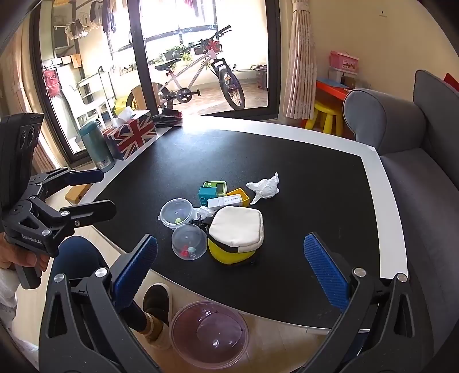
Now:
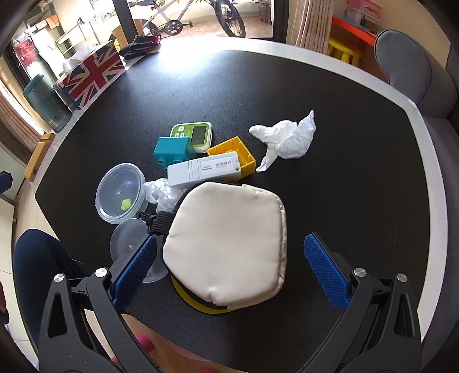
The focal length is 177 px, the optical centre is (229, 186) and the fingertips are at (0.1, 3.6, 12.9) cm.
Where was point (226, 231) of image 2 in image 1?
[237, 222]
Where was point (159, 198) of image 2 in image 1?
[203, 214]
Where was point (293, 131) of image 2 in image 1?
[267, 183]
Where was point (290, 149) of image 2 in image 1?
[266, 192]
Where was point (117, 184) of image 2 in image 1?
[175, 209]
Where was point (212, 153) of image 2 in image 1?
[228, 195]
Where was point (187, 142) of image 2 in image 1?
[216, 189]
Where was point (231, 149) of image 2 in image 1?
[237, 193]
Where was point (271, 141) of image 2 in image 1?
[257, 190]
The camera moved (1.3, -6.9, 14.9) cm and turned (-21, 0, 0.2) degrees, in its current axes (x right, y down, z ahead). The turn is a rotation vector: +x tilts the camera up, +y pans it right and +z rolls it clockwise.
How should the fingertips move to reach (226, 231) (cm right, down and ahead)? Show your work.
Same point in image 1: (237, 222)
Lens distortion: small
Corrected for the turn = (237, 222) rotated by (21, 0, -0.2) degrees = (237, 156)
Disparity in y = 156 - 231 = -75 px
Pixels from centre = 156 - 186 = -30 px
Depth = (focal length × move down - pixels from centre × move ahead) / disparity = (177 × (-6.9) - (-30) × 14.9) / (-75) = (-1221.3 - (-447)) / (-75) = -774.3 / (-75) = 10.3 cm
Right of the camera = (x - centre x) × depth / focal length = (226 - 229) × 10.3 / 177 = -0.2 cm
Down from the camera = (y - centre y) × depth / focal length = (231 - 186) × 10.3 / 177 = 2.6 cm
From the fingertips = (right, down, depth) - fingertips = (-0.2, 2.6, 10.3) - (0.1, 3.6, 12.9) = (-0.3, -1.0, -2.6) cm
Is that point where the fingertips would close? maybe
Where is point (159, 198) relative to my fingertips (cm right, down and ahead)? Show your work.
Same point in image 1: (203, 214)
Lens distortion: small
Corrected for the turn = (203, 214) rotated by (21, 0, -0.2) degrees = (203, 148)
Disparity in y = 148 - 198 = -50 px
Pixels from centre = 148 - 186 = -38 px
Depth = (focal length × move down - pixels from centre × move ahead) / disparity = (177 × (-6.9) - (-38) × 14.9) / (-50) = (-1221.3 - (-566.2)) / (-50) = -655.1 / (-50) = 13.1 cm
Right of the camera ≈ -5.4 cm
Down from the camera ≈ 0.9 cm
From the fingertips = (right, down, depth) - fingertips = (-5.4, 0.9, 13.1) - (0.1, 3.6, 12.9) = (-5.5, -2.7, 0.2) cm
Is that point where the fingertips would close? no
